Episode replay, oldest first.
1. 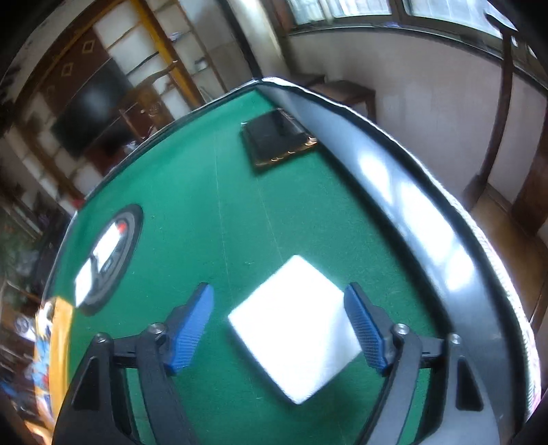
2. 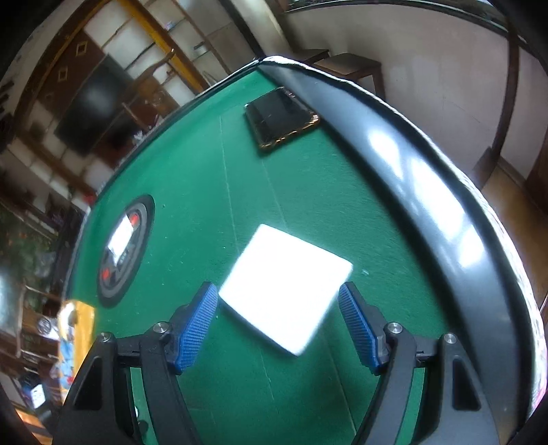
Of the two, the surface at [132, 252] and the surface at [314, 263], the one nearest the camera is the surface at [314, 263].
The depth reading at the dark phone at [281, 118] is 0.273 m.
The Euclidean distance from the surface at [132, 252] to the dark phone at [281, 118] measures 0.326 m.
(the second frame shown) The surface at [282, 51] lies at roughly 1.465 m from the camera.
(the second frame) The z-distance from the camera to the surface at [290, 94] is 0.304 m.
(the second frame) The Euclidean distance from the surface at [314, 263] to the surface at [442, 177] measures 0.146 m.
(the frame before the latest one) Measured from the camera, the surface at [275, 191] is 0.223 m away.
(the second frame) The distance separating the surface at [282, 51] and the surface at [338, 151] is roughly 2.032 m.
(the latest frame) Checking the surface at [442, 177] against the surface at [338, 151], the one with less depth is the surface at [442, 177].
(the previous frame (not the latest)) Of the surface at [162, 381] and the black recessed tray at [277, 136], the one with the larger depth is the black recessed tray at [277, 136].
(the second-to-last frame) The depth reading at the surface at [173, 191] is 0.307 m.
